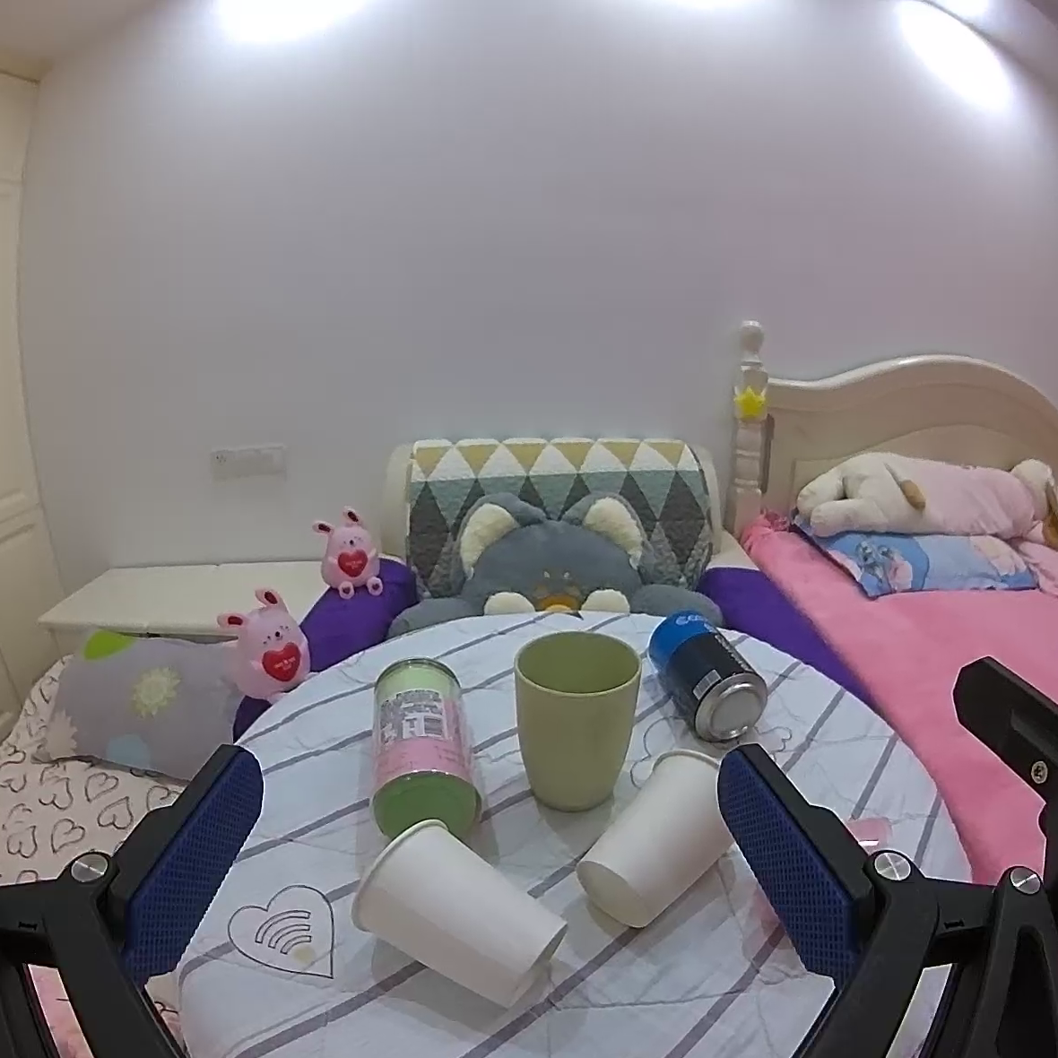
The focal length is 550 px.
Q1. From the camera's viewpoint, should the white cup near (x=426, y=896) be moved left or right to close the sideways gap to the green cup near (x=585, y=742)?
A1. right

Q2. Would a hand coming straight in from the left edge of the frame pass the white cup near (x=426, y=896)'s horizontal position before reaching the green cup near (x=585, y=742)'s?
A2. yes

